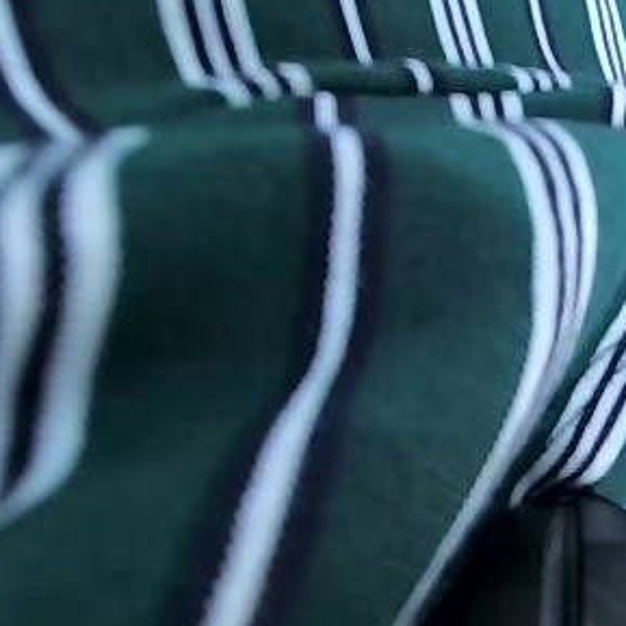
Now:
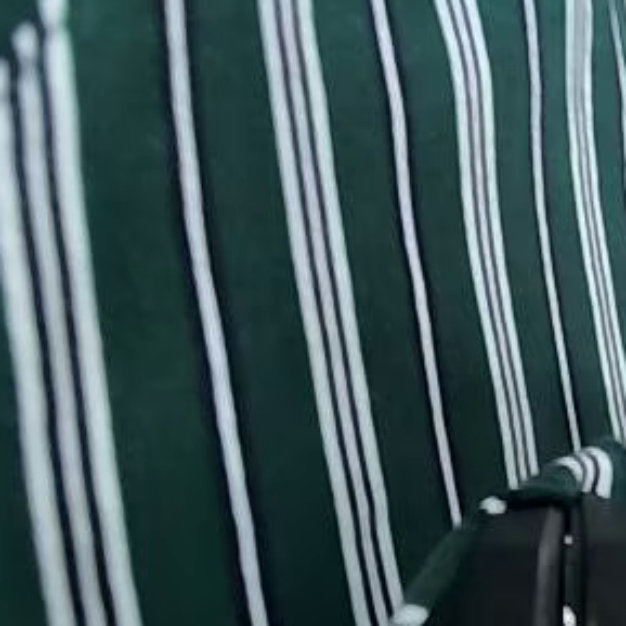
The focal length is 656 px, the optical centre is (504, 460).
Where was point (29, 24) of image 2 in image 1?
out of view
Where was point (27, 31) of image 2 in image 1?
out of view
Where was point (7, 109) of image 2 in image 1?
out of view
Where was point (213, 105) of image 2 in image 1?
out of view
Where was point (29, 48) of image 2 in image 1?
out of view
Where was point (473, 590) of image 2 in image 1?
on the gripper
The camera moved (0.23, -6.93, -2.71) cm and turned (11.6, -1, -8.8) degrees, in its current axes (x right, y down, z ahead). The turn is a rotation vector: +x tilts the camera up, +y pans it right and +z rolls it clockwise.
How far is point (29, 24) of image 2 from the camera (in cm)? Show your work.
Match in image 1: out of view, so can't triangulate
Depth by eye ≈ 9.5 cm
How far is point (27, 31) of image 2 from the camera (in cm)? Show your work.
Match in image 1: out of view, so can't triangulate
Depth by eye ≈ 9.5 cm
